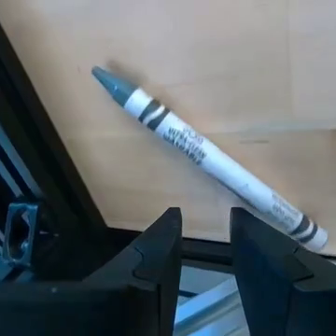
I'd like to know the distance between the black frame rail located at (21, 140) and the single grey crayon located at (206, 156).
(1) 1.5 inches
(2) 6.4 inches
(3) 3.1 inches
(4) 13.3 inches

3

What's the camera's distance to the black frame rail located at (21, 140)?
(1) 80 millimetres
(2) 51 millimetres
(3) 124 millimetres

3

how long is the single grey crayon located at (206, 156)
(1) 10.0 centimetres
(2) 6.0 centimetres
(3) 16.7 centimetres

1

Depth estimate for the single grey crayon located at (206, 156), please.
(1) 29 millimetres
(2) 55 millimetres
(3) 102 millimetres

3

